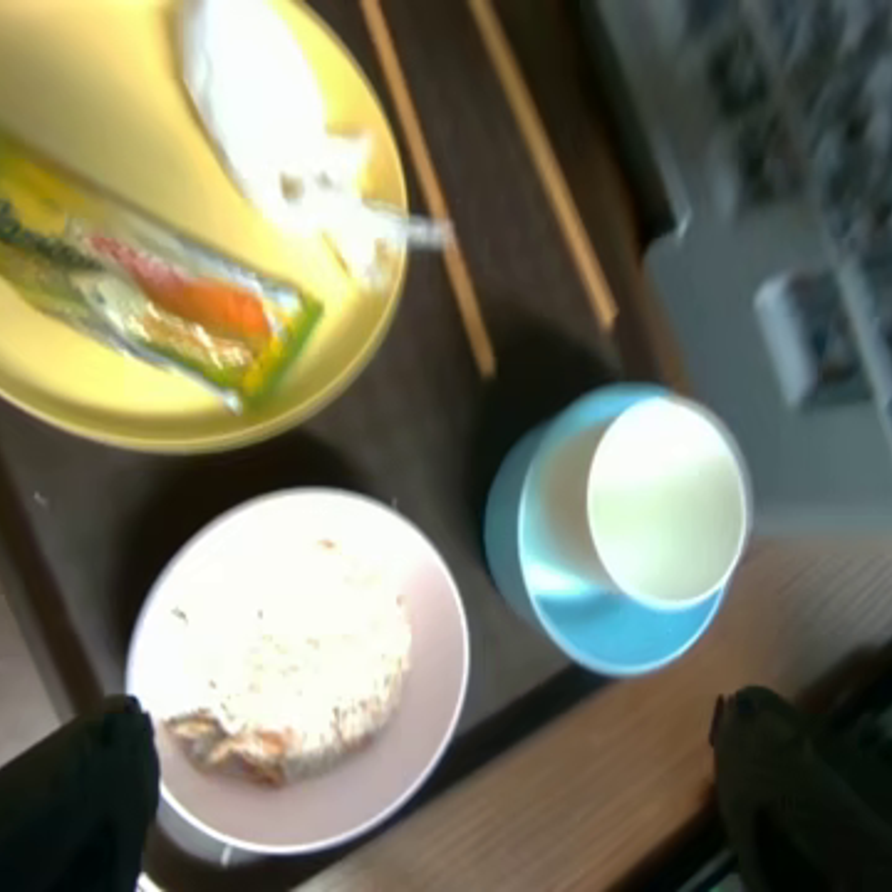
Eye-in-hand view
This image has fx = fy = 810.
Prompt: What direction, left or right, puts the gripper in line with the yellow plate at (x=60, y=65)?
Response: Should be left.

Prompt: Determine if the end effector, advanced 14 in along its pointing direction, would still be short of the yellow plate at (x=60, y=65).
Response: no

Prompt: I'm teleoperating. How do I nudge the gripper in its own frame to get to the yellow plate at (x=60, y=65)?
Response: Shift 5.1 in to the left, 2.7 in up and 9.6 in forward.

